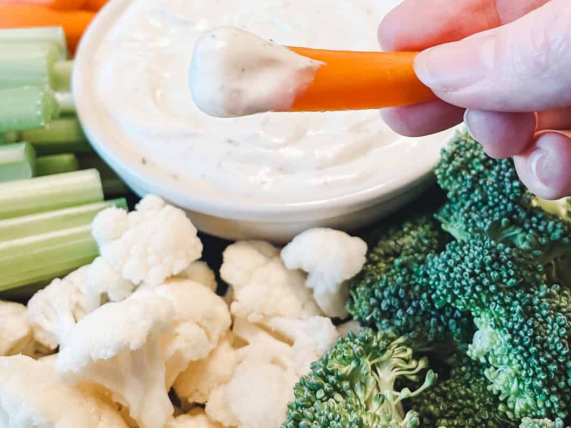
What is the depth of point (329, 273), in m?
0.297
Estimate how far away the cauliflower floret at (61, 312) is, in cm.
29.9
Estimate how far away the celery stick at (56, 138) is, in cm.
34.1
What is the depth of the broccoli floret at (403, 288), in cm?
28.8
